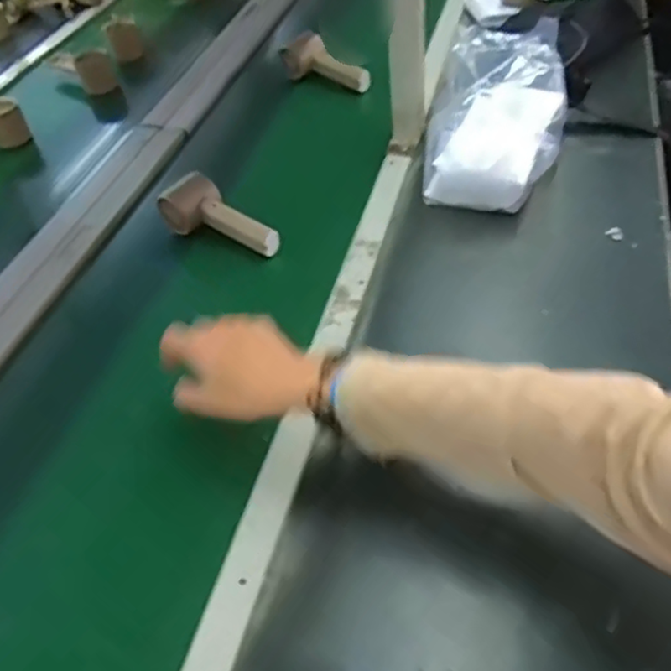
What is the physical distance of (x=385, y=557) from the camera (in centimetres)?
51.3

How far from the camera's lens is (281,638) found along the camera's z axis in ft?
1.535

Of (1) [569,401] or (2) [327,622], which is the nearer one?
(1) [569,401]

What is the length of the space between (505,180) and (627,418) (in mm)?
429

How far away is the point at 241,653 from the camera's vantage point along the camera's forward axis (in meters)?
0.459

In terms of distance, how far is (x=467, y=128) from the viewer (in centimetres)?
73.1

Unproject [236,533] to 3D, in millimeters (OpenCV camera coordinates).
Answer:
(-77, 154, 521)

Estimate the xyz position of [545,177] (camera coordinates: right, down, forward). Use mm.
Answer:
(245, -184, 779)

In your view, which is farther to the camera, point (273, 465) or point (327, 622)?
point (273, 465)

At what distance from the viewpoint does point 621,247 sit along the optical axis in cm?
73.4

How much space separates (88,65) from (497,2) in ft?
2.184

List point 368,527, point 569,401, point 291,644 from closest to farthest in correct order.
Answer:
point 569,401, point 291,644, point 368,527

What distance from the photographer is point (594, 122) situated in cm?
88.4

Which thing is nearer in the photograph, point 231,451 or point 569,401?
point 569,401

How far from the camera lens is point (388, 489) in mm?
545

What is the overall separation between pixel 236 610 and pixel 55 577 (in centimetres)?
13.6

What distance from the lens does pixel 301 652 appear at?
1.527 ft

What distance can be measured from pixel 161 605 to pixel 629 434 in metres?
0.352

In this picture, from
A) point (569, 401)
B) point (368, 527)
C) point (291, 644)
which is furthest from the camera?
point (368, 527)

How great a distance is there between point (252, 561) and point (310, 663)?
0.269 ft

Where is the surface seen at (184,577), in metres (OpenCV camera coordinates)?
(-0.117, 0.187, 0.516)

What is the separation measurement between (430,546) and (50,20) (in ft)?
4.089

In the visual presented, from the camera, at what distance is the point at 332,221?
0.926 meters
